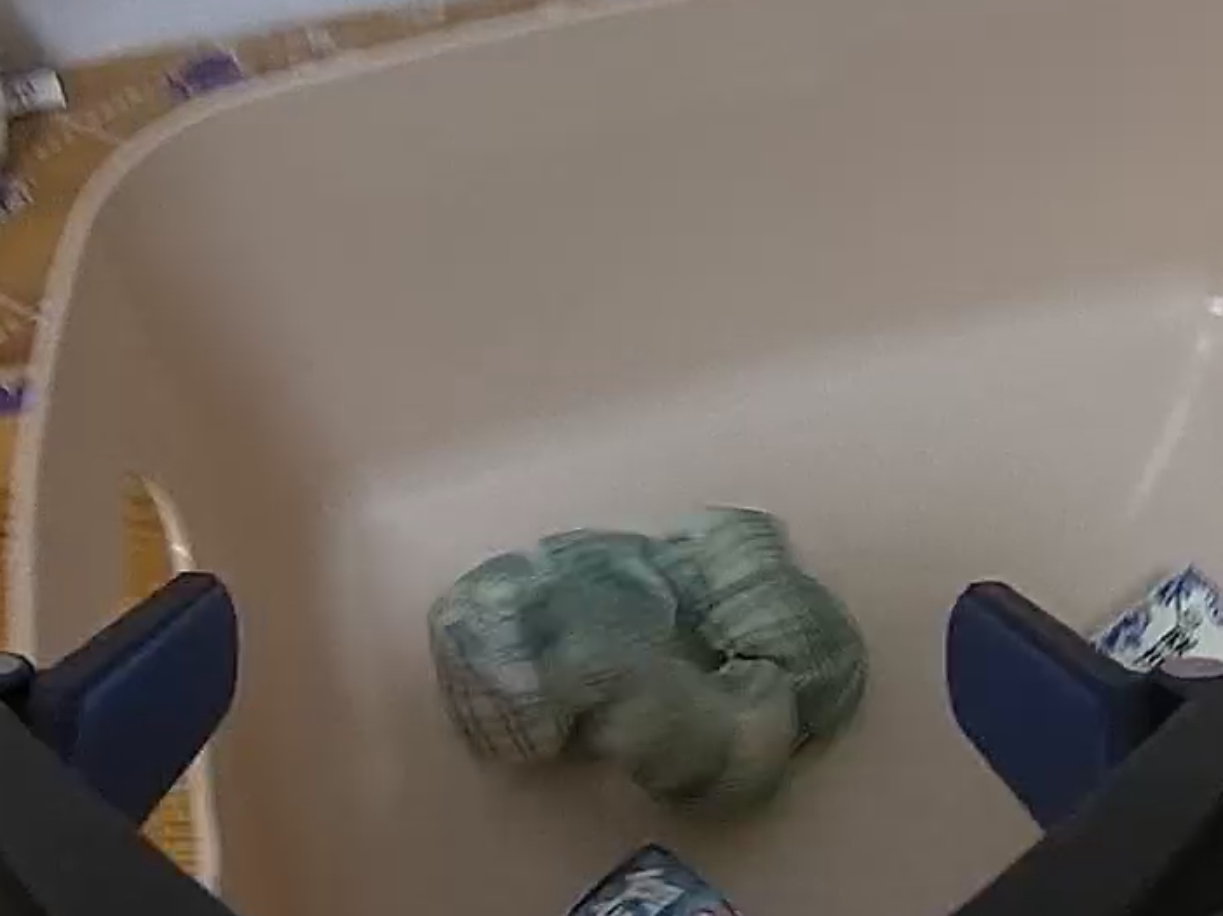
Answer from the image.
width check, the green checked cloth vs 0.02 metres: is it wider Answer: yes
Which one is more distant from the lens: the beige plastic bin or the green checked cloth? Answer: the beige plastic bin
